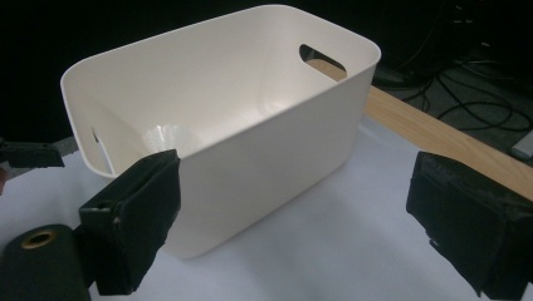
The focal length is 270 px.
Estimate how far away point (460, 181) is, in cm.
7.1
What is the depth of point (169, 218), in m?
0.084
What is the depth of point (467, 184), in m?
0.069
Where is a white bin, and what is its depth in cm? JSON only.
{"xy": [210, 90], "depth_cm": 36.1}
